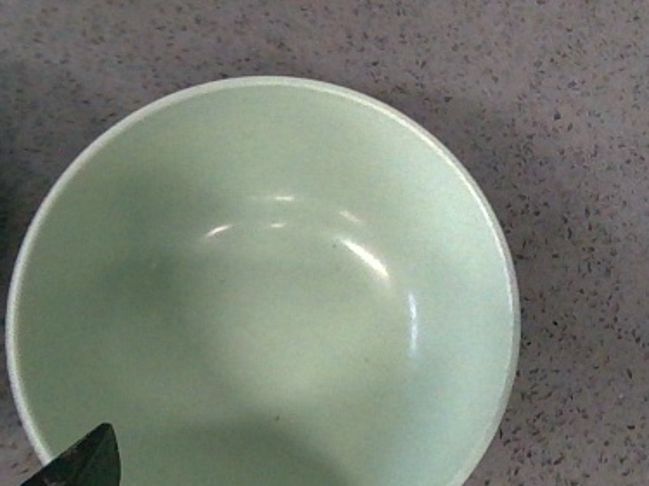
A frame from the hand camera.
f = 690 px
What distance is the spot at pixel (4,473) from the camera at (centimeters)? Around 21.5 cm
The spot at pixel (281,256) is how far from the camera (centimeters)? Around 23.1 cm
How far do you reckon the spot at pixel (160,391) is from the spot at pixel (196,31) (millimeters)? Around 132 mm
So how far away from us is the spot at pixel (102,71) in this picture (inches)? Around 10.0 in
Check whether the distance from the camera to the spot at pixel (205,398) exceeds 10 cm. Yes
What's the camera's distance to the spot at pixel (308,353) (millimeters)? Around 226 mm
